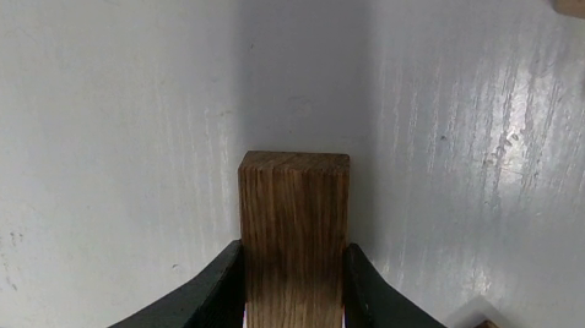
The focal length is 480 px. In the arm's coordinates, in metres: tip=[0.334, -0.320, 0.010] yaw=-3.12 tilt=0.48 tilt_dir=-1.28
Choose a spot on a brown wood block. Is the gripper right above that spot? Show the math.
Brown wood block: at (293, 192)
Spot straight below the gripper: (295, 253)
Error right in the picture ≈ 0.002 m
Error up in the picture ≈ 0.026 m
Picture right, in the arm's axes = (cos(yaw), sin(yaw)) = (cos(-3.12), sin(-3.12)) = (-1.000, -0.022)
Picture up, in the arm's axes = (-sin(yaw), cos(yaw)) = (0.022, -1.000)
Move = error right * picture right + error up * picture up = 0.002 * (-1.000, -0.022) + 0.026 * (0.022, -1.000) = (-0.001, -0.026) m
Target = tip + move = (0.334, -0.320) + (-0.001, -0.026) = (0.333, -0.346) m
Length of the move = sqrt((-0.001)^2 + (-0.026)^2) = 0.026 m
Lined up (within 0.02 m)? 0.026 >= 0.02, so no
